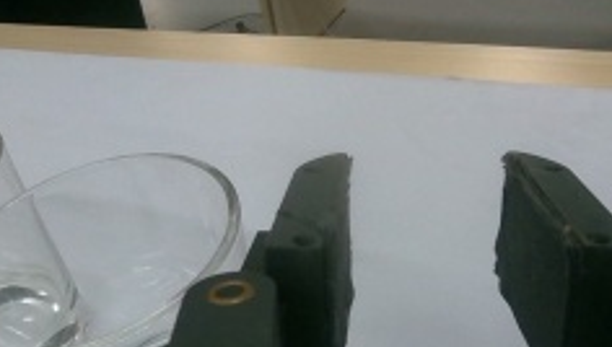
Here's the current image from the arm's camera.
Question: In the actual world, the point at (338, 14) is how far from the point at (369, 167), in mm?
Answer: 2075 millimetres.

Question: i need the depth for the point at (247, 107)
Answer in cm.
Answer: 37.0 centimetres.

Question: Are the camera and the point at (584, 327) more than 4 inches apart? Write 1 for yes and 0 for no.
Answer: 0

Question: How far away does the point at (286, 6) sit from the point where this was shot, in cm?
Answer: 188.2 centimetres.

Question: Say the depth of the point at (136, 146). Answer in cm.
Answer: 35.0 centimetres.

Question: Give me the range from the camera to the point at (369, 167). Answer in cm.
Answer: 29.8 centimetres.

